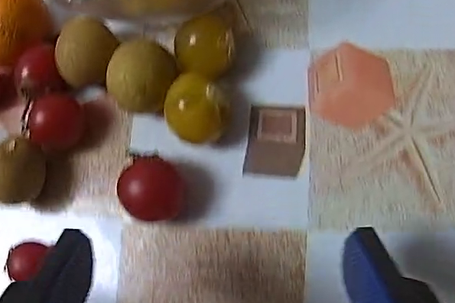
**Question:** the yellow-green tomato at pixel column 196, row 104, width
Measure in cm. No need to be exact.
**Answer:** 2 cm

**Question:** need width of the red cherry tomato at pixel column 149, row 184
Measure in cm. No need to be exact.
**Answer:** 2 cm

